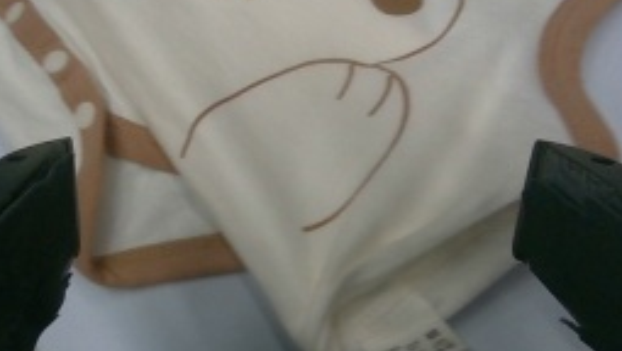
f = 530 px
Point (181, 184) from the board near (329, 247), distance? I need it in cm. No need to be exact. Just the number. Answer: no board visible
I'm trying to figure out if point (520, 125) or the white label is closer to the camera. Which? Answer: white label
